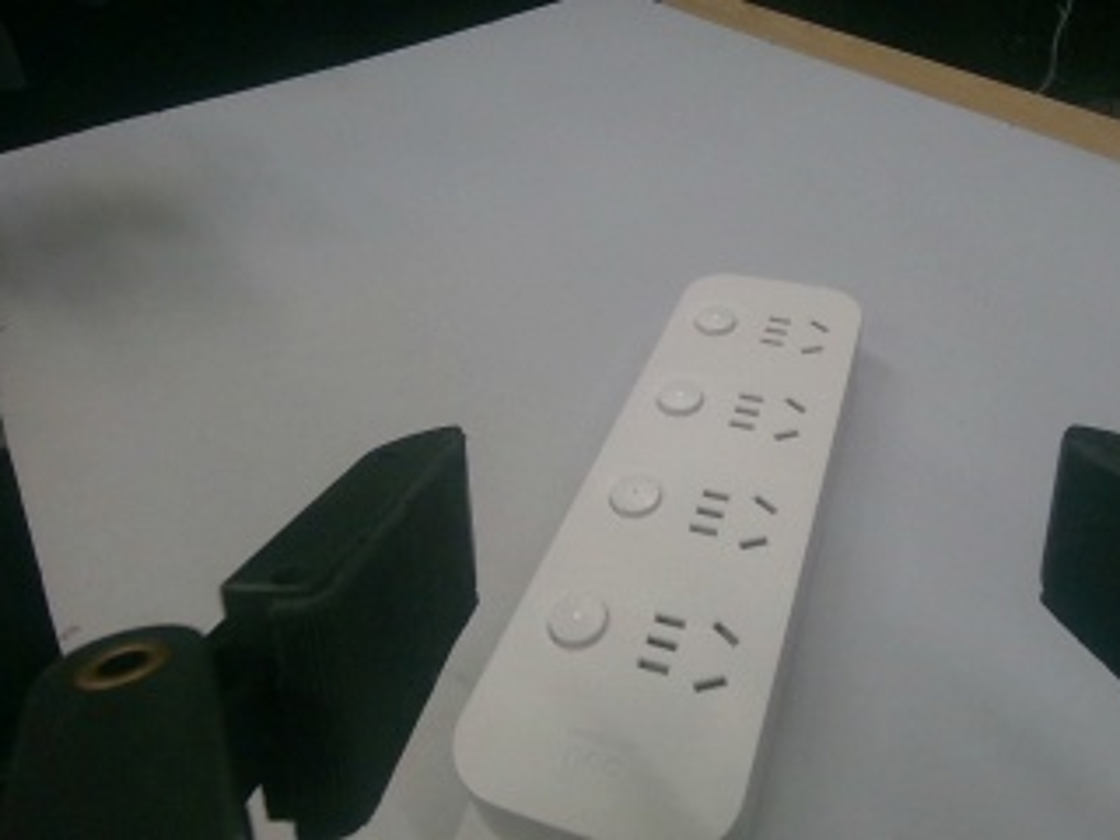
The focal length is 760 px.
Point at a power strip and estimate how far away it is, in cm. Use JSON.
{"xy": [617, 712], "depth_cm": 17.3}
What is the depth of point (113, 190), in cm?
43.2
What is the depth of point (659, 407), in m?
0.245
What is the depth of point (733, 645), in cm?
18.4
